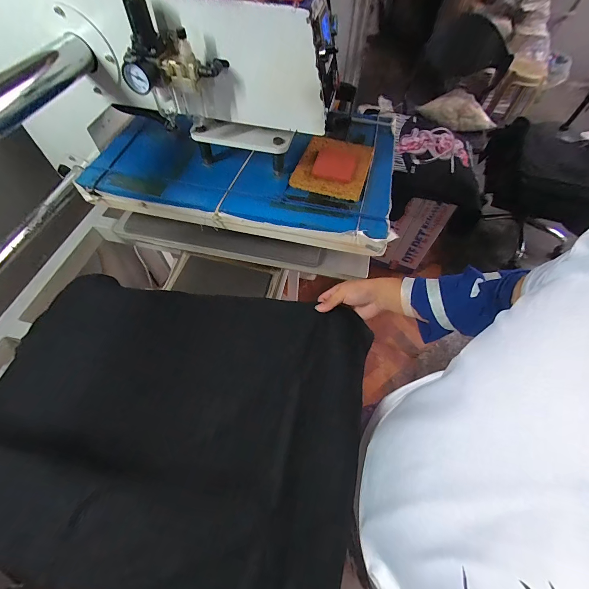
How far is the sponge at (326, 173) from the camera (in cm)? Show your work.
Endpoints: (299, 160), (367, 176)
True size ≈ 14.3 cm
Size in the image = √((367 − 299)² + (176 − 160)²) = 70 px
Focal length ≈ 300 px
Distance from the camera = focal length × true size / size in the image = 300 × 14.3 / 70 = 61.3 cm
